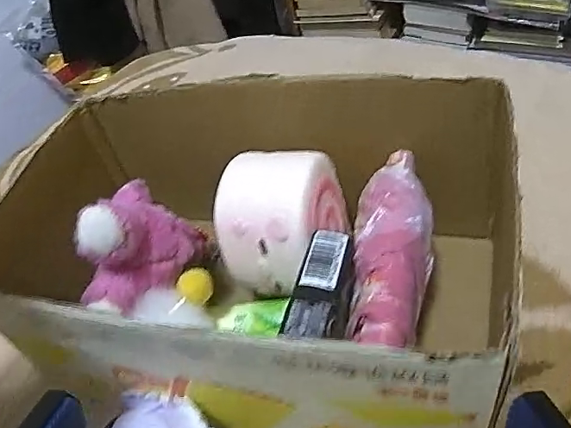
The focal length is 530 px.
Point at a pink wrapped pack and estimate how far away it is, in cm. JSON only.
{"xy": [393, 253], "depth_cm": 21.6}
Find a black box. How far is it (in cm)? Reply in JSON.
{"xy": [324, 279], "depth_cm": 21.4}
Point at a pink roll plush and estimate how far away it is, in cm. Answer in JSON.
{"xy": [277, 210], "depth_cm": 24.8}
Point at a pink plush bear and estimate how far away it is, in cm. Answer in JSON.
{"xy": [134, 244], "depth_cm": 23.2}
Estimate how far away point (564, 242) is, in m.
0.293
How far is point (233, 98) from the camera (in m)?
0.271
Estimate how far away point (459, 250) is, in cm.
29.8
